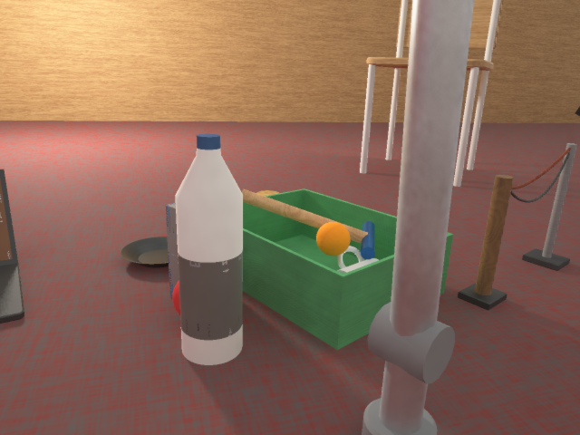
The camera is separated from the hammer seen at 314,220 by 0.866 metres.
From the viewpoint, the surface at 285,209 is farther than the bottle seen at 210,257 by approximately 0.292 metres.
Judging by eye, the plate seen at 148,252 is 0.987 metres from the camera.
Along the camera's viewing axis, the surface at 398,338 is 0.440 metres out.
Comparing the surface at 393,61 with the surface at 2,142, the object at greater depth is the surface at 2,142.
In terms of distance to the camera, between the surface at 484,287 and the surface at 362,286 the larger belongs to the surface at 484,287.
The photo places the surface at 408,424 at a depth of 0.466 metres.
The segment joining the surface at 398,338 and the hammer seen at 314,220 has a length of 0.445 metres.
